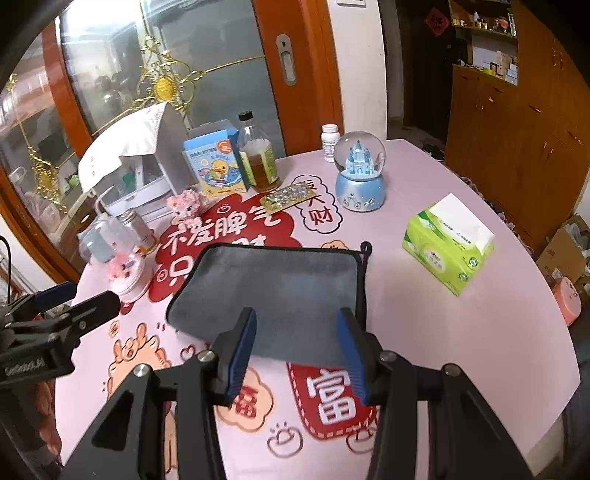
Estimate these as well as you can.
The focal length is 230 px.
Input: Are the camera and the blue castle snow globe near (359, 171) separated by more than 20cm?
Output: Yes.
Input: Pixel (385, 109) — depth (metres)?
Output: Maybe 0.586m.
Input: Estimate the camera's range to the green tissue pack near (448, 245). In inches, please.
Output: Maybe 10.5in.
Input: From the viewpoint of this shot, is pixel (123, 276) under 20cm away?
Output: No.
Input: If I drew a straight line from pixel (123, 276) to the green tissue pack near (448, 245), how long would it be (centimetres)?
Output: It's about 57.5cm.
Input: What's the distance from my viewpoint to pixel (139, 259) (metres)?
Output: I'd estimate 0.389m.
